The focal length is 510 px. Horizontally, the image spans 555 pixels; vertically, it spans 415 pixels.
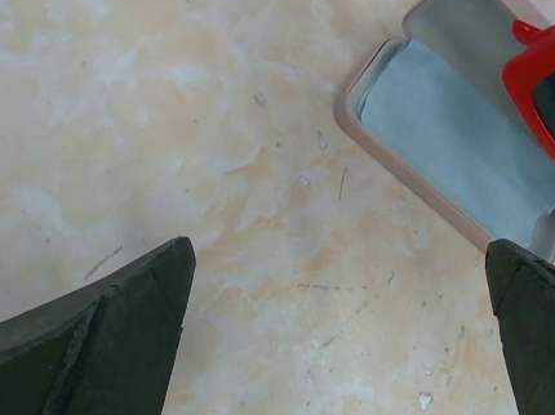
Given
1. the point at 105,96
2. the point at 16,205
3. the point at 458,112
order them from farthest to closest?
1. the point at 458,112
2. the point at 105,96
3. the point at 16,205

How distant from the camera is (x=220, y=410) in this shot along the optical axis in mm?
223

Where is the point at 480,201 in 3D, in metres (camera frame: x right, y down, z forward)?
(0.124, -0.003, 0.296)

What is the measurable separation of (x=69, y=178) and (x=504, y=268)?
17.7cm

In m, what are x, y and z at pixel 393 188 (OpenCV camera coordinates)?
(0.065, -0.010, 0.277)

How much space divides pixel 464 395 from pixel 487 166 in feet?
0.447

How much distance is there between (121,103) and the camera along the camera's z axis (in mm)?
237

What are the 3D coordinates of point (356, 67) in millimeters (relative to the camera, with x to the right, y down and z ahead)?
(46, -81, 286)

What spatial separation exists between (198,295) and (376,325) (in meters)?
0.091

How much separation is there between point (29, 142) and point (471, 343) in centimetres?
24.1

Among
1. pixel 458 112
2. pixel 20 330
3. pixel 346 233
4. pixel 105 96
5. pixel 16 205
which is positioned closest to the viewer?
pixel 20 330

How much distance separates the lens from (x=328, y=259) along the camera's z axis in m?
0.255

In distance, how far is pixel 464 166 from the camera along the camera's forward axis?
0.975 ft

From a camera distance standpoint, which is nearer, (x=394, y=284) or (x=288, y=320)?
(x=288, y=320)

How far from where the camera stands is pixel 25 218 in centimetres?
21.4

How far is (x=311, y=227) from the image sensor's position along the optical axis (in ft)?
0.838

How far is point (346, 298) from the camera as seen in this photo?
0.254 meters

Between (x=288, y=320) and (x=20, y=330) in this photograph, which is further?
(x=288, y=320)

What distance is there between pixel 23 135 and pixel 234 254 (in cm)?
10.1

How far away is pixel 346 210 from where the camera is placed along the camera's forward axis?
0.264 metres

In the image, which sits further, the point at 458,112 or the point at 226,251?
the point at 458,112

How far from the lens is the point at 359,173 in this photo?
27.1 cm

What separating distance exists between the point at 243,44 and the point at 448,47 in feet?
0.364
